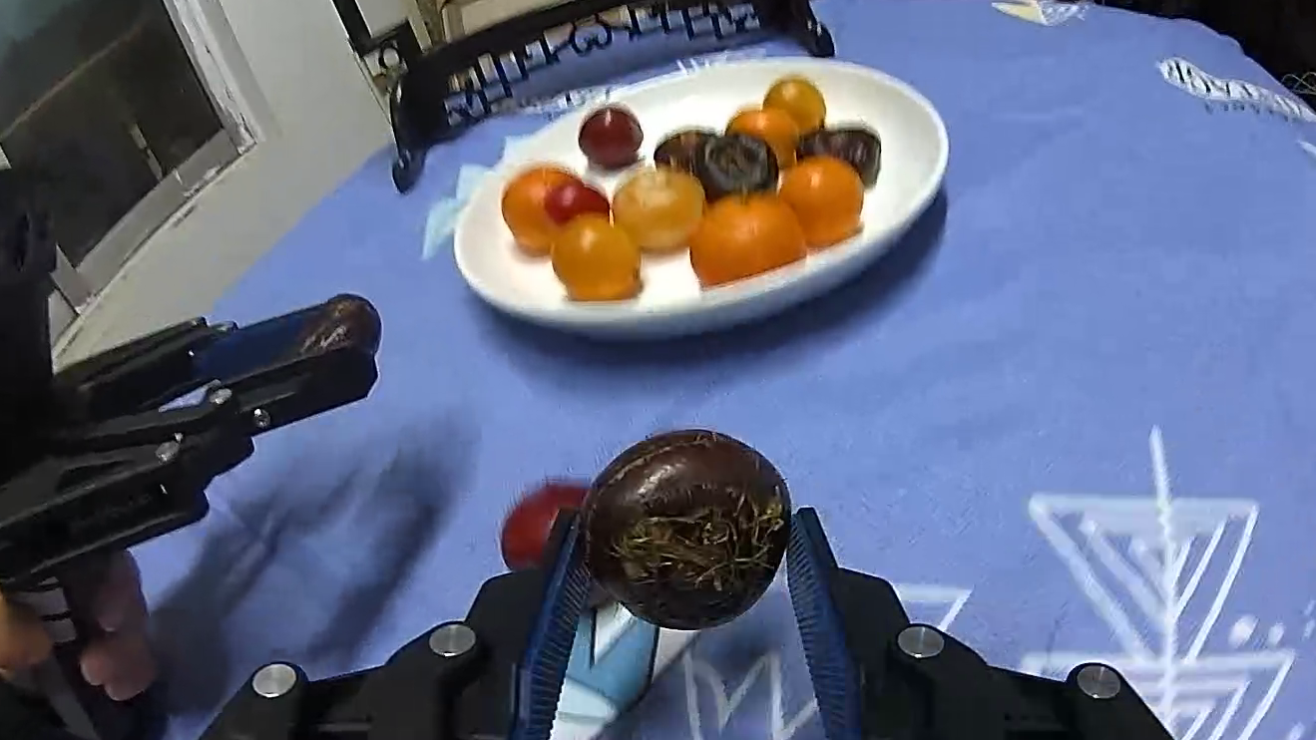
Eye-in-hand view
- In image terms, which way, right or left, should the gripper shift to go from the dark brown chestnut at <854, 143> over to the red fruit at <566, 201>?
= left
- Sweeping a sheet leftward across the whole view, which ends up covered first: the dark brown chestnut at <854, 143> or the red fruit at <566, 201>?
= the dark brown chestnut
- With depth measured from the camera, does `depth(the red fruit at <566, 201>) > depth(the dark brown wrinkled fruit at <687, 517>)` hold?
= yes
